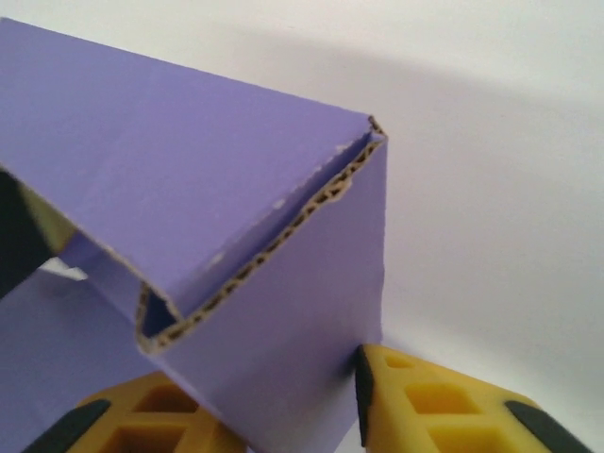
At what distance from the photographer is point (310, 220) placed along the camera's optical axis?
56 mm

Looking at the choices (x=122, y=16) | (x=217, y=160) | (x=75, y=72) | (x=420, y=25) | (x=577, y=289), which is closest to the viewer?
(x=217, y=160)

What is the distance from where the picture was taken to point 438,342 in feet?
0.599

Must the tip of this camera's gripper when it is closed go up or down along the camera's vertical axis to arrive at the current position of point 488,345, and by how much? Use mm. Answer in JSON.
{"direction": "down", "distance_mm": 22}

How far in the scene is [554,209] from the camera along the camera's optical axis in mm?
185

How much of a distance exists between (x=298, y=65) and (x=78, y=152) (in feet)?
0.740

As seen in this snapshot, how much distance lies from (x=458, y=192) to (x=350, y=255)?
15.5 cm

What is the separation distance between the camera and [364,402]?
0.263 ft

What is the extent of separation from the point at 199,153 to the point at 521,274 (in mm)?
177

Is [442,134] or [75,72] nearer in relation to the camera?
[75,72]

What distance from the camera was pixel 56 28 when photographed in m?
0.373

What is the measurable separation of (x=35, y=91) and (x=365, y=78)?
202 mm

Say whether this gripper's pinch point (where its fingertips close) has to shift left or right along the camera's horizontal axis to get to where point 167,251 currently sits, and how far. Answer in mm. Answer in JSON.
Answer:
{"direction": "left", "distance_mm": 19}

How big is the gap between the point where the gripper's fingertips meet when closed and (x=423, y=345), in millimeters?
111

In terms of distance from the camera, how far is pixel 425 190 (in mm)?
208

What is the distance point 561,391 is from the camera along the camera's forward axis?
162mm

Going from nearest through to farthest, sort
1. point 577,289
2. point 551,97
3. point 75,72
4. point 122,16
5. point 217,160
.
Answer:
1. point 217,160
2. point 75,72
3. point 577,289
4. point 551,97
5. point 122,16

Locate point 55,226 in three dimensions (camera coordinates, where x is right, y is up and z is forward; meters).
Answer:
(-0.107, 0.000, 0.157)

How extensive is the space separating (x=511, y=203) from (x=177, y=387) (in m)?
0.185

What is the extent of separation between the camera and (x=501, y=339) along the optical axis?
17.5 centimetres

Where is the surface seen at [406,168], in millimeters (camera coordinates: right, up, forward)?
(60, 34, 216)

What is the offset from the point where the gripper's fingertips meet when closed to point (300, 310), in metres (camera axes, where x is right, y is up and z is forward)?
(-0.002, 0.021, -0.031)

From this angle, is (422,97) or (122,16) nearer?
(422,97)

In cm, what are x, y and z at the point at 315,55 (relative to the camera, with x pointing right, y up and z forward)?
(0.8, 12.2, 26.2)

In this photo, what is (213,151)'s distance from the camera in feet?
0.201

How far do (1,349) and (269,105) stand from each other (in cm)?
24.0

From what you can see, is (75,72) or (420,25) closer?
(75,72)
